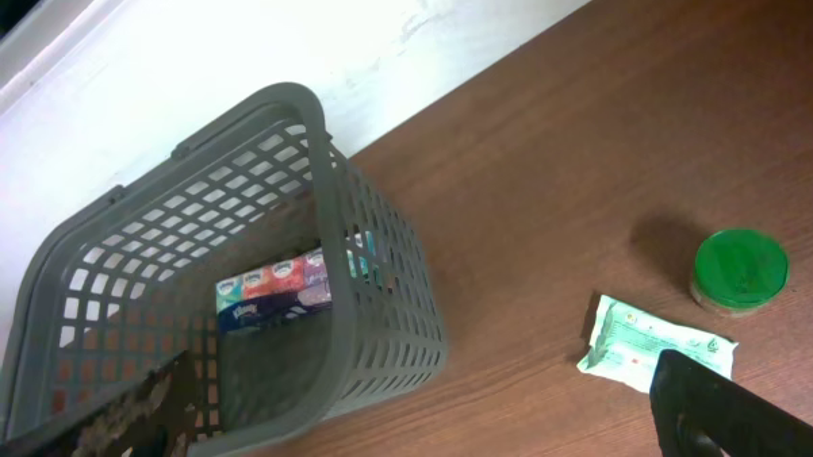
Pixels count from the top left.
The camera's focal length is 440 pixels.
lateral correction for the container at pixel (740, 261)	right
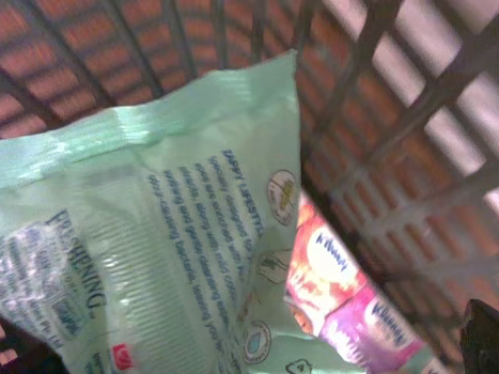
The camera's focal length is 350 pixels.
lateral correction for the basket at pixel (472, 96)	right
